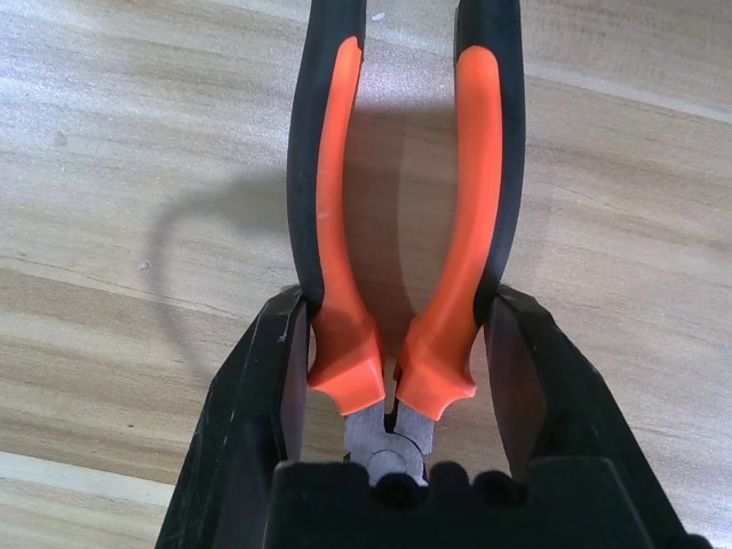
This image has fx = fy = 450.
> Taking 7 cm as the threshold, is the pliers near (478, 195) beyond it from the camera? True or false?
true
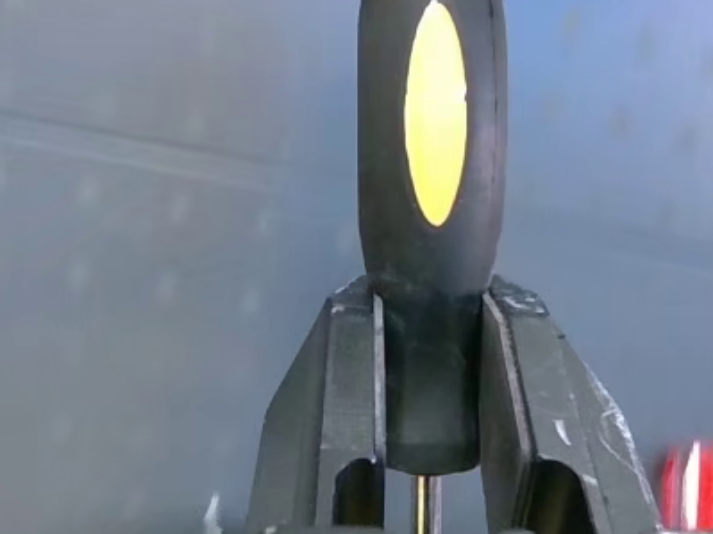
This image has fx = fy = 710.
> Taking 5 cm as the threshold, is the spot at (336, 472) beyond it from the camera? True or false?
true
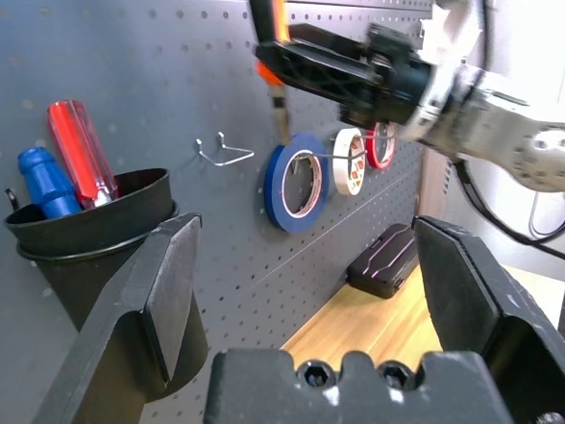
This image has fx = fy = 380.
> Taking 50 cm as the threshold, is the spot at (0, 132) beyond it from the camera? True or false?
false
